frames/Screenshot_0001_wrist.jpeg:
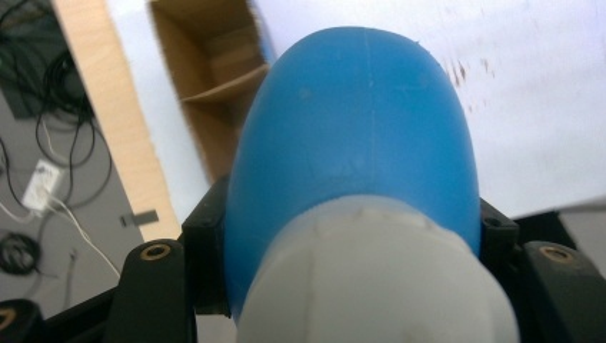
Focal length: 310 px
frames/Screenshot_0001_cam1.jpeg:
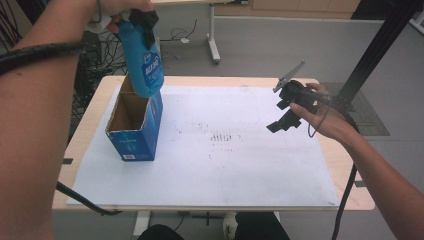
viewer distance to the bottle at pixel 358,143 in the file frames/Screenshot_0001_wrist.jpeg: 3.1 inches.
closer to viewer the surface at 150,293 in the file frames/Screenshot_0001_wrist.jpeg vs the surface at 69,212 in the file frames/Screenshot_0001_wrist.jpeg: The surface at 150,293 in the file frames/Screenshot_0001_wrist.jpeg.
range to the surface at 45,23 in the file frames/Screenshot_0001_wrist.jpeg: 44.3 inches.
